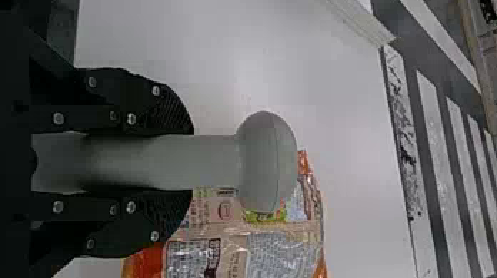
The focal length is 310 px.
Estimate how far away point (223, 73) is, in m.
0.374
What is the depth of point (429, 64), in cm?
376.0
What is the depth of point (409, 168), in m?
2.605
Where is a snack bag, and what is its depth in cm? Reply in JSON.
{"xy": [237, 251], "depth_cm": 25.5}
